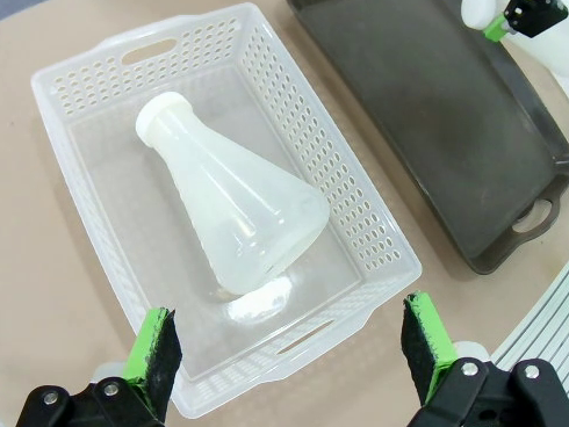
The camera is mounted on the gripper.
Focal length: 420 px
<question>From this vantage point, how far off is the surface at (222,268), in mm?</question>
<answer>301 mm</answer>
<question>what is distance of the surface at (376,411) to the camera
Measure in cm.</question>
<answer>36.1 cm</answer>
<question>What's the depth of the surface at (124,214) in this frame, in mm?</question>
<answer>349 mm</answer>
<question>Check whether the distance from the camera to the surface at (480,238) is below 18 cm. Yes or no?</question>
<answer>no</answer>
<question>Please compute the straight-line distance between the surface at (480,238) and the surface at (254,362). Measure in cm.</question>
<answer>28.8 cm</answer>
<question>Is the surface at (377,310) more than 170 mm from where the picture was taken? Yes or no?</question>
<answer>yes</answer>
